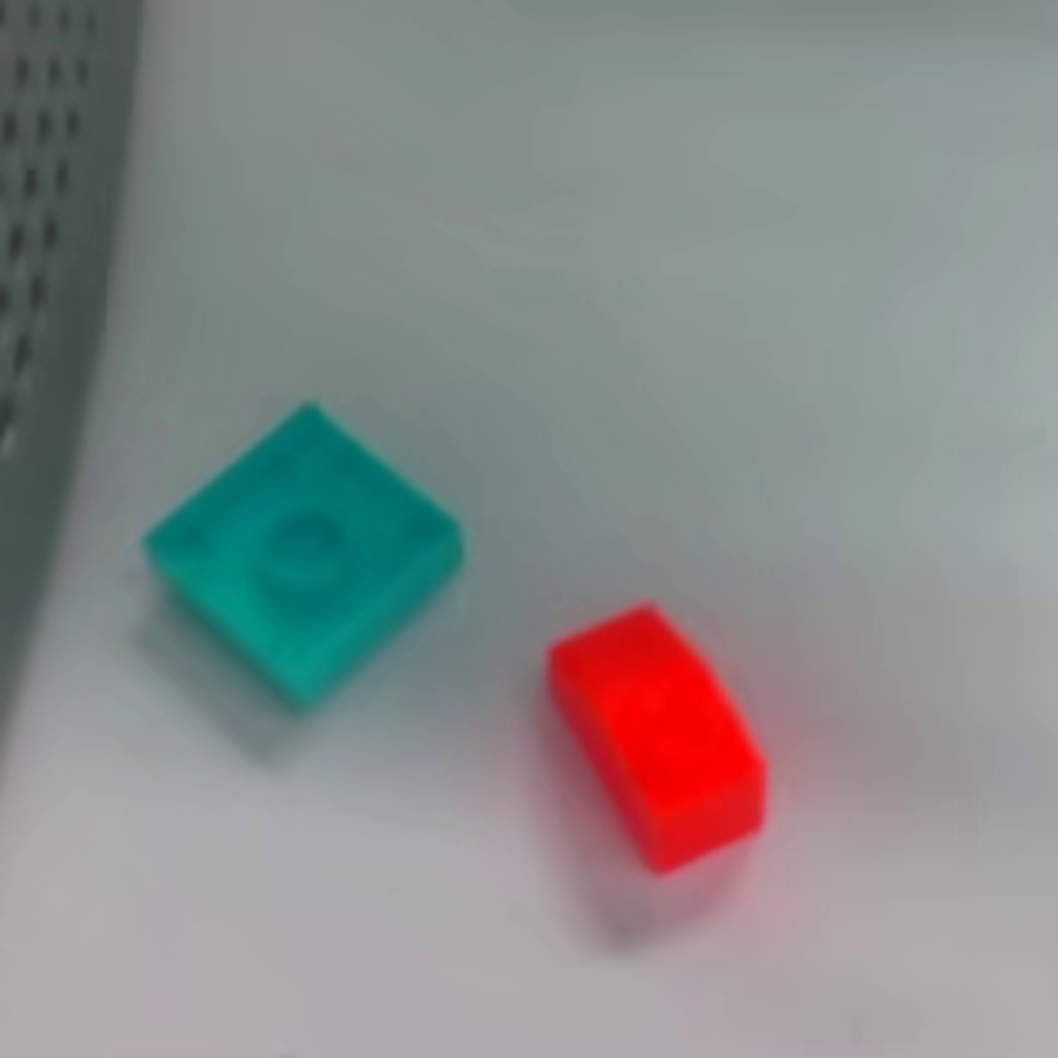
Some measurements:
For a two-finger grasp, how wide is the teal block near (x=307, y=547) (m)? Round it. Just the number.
0.03
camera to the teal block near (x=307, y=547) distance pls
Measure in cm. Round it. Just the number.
28
